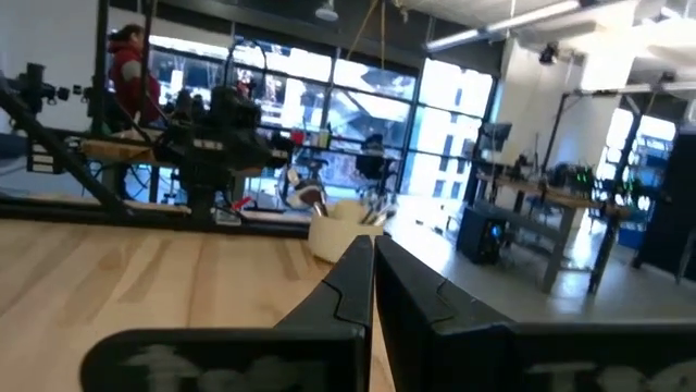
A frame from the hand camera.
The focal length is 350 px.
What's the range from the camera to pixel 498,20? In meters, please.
About 4.283 m.
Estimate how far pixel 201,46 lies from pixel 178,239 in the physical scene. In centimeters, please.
It comes to 385.9 cm.
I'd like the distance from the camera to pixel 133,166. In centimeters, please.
The depth is 210.3 cm.
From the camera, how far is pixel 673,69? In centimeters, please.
The camera is 402.2 cm from pixel 673,69.
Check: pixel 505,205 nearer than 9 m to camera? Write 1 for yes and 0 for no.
1
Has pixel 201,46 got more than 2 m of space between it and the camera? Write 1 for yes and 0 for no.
1
